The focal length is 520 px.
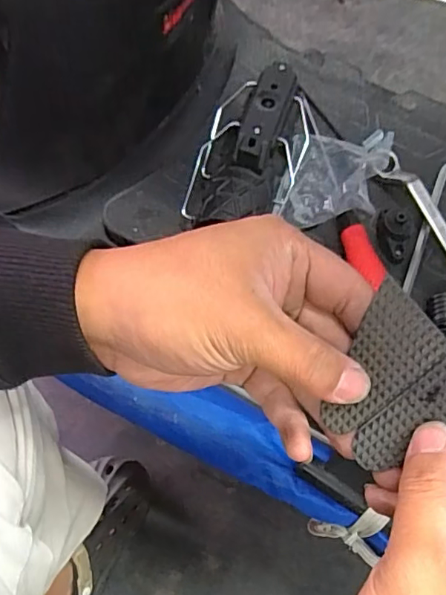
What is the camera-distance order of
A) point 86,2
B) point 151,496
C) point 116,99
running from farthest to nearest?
point 151,496 → point 116,99 → point 86,2

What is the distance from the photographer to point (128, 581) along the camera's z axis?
2.196 feet

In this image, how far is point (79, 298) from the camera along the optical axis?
24.2 centimetres

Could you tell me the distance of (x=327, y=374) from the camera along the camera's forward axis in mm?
231

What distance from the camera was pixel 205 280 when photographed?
23.0cm

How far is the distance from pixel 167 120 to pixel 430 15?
909 millimetres

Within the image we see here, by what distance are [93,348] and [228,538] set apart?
22.32 inches

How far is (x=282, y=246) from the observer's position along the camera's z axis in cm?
24.9

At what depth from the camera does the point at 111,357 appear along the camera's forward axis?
25.9 centimetres

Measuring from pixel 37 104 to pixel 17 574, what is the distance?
0.381m

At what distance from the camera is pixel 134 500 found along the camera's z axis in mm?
695

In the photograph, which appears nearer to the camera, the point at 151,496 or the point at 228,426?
the point at 228,426

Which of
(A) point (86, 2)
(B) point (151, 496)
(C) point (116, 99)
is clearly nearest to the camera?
(A) point (86, 2)

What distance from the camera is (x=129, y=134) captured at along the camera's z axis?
55.6 centimetres

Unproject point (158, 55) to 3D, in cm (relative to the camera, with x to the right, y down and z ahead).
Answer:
(-5.1, -18.3, 51.1)

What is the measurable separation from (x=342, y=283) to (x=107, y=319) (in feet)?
0.356

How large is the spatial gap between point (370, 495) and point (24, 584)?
318 millimetres

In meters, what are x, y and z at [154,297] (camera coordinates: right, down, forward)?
(-0.029, 0.004, 0.232)

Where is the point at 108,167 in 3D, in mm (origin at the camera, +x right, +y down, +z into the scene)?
(-109, -111, 569)

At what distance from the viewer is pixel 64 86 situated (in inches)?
18.95

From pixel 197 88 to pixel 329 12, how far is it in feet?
2.600

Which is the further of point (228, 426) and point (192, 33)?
point (192, 33)
